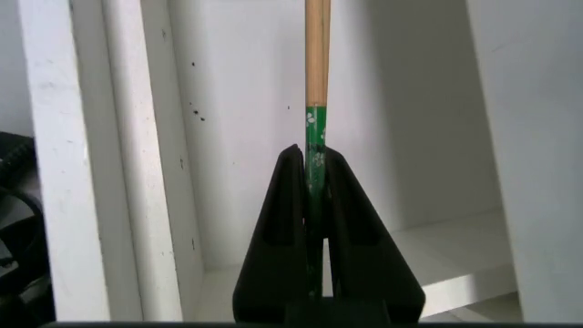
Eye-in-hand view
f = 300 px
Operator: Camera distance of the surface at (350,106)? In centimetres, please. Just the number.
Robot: 27.2
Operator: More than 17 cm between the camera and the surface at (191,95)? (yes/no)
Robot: Yes.
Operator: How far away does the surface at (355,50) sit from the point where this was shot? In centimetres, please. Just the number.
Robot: 27.3
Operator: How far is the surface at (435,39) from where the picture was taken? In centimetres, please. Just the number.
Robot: 28.5
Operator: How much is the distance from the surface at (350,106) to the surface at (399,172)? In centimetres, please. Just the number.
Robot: 7.8
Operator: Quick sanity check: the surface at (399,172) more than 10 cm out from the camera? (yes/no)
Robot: Yes.
